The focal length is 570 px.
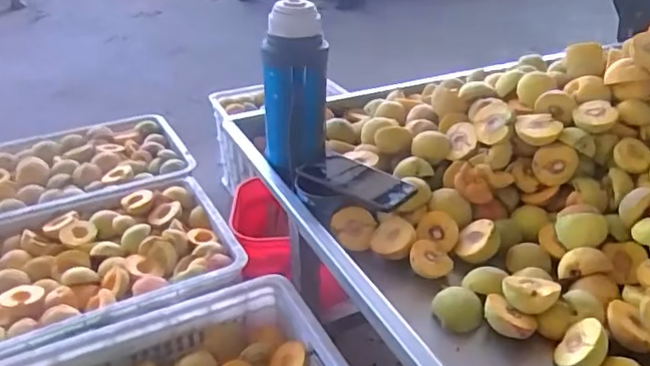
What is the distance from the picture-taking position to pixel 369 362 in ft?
3.68

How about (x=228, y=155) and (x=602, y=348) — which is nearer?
(x=602, y=348)

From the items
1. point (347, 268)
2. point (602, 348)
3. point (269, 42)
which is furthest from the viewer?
point (269, 42)

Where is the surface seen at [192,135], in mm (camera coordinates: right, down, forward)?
(-549, -196, 2409)

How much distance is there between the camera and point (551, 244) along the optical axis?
74.3cm

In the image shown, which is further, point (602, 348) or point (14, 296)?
point (14, 296)

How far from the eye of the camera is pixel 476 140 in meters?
0.86

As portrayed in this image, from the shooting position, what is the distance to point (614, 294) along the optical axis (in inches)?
26.29

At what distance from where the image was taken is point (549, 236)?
74.8cm

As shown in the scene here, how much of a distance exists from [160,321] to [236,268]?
0.518 ft

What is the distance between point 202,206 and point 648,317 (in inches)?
32.60

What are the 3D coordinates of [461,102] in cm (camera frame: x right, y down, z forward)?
(23.2, -13.6, 95.8)

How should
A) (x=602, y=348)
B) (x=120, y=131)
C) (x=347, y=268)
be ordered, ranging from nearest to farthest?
(x=602, y=348), (x=347, y=268), (x=120, y=131)

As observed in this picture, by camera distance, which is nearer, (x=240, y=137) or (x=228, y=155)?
(x=240, y=137)

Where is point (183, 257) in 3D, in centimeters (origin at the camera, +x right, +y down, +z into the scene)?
(-25.5, 13.4, 104.9)

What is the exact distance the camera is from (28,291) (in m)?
0.95

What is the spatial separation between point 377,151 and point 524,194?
24.0 centimetres

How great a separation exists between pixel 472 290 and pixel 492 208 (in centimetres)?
16.6

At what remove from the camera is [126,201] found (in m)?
1.17

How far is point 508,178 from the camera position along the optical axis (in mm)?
820

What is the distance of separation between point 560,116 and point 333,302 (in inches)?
20.31

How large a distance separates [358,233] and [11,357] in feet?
1.69

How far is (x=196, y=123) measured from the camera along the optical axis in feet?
8.08
